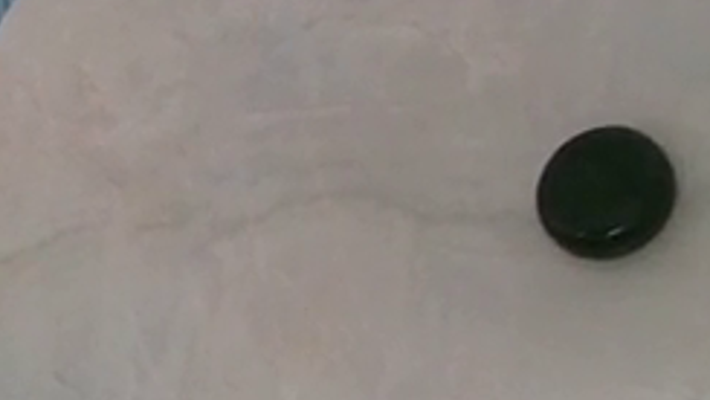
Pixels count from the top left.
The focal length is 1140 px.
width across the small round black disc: 4.8 cm
